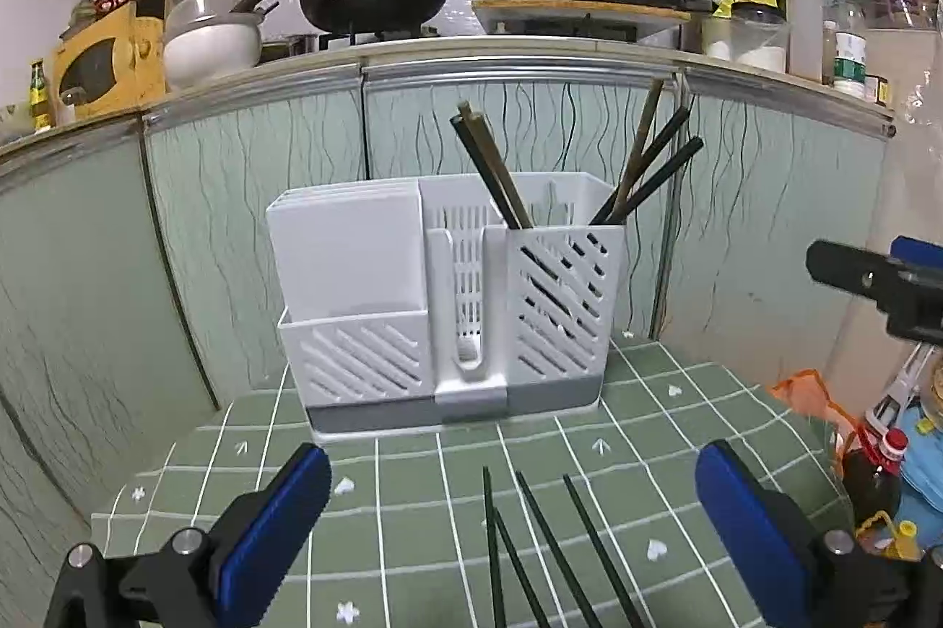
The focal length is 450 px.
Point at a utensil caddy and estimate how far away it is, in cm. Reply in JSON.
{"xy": [489, 319], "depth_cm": 30.6}
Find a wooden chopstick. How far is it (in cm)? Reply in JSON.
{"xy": [629, 175], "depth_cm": 26.6}
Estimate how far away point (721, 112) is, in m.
0.533
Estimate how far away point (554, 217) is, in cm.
35.6
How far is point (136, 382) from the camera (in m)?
0.585
